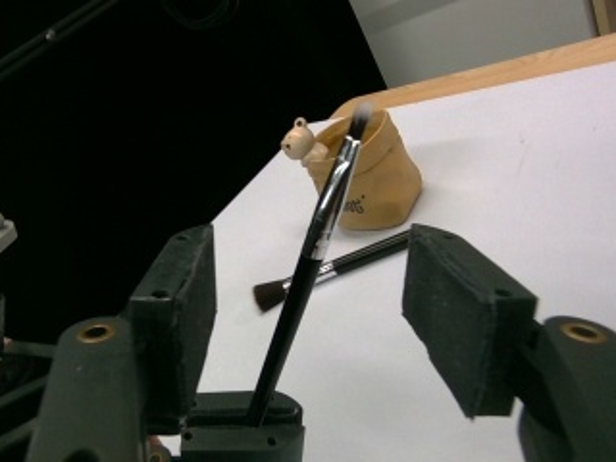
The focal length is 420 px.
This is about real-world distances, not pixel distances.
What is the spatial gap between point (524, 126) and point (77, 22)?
1.02 meters

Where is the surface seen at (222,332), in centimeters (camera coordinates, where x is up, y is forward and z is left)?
(-8.8, 35.9, 7.5)

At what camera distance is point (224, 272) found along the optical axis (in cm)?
43.9

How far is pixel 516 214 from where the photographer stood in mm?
287

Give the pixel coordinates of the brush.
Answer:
[310, 253]

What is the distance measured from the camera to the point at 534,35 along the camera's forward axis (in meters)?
1.34

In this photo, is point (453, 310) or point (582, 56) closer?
point (453, 310)

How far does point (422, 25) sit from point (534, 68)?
45.43 inches

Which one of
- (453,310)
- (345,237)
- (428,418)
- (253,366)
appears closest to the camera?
(453,310)

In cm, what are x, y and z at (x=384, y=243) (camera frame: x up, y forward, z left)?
(-0.9, 32.0, -5.6)

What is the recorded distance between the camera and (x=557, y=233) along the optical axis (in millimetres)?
259

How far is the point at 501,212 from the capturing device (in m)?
0.30

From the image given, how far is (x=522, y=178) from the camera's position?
310 millimetres

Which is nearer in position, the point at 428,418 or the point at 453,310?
the point at 453,310

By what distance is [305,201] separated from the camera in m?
0.46

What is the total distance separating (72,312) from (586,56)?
111.0cm

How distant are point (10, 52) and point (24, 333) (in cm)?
64.7

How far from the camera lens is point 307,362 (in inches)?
11.14
